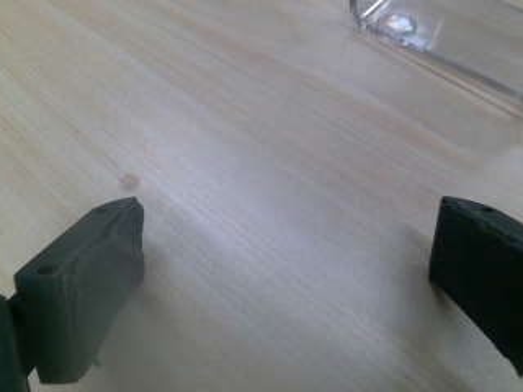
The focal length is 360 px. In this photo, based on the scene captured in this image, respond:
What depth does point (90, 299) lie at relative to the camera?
0.065m

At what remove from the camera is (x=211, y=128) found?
0.122 metres

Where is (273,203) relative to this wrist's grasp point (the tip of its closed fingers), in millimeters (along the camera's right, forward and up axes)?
(-3, -3, 4)

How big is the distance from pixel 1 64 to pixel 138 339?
121 mm

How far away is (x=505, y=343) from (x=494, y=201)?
0.056 m

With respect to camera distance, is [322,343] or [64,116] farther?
[64,116]

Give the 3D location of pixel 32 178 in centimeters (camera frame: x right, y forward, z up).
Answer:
(-7.4, 11.3, 0.6)

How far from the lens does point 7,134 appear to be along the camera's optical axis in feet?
0.396

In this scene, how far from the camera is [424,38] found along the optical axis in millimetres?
142

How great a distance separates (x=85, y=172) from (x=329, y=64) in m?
0.096

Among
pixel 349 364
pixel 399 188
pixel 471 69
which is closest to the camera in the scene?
pixel 349 364

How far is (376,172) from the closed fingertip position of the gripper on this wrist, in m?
0.033

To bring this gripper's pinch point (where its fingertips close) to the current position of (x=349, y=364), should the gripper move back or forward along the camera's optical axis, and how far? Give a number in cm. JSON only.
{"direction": "back", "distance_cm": 2.3}

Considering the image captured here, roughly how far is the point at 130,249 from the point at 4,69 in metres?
0.106

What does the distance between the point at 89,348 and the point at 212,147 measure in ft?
0.235

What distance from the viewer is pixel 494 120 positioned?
0.408 ft

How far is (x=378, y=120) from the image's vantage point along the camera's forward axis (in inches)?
4.88

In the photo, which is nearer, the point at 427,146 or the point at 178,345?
the point at 178,345

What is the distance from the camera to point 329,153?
11.8cm

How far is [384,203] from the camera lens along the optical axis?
0.110 m

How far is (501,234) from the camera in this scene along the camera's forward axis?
2.72 inches

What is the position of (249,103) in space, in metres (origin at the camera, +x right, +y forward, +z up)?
(-0.004, 0.127, 0.033)

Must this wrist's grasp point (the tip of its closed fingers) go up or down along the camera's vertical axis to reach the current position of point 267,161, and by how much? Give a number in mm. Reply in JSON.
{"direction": "up", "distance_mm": 18}

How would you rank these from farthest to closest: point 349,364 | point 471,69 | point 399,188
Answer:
point 471,69, point 399,188, point 349,364

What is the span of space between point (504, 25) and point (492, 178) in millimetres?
76

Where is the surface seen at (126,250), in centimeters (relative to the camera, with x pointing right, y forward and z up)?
(-3.1, 8.1, -1.3)

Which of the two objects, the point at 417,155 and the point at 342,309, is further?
the point at 417,155
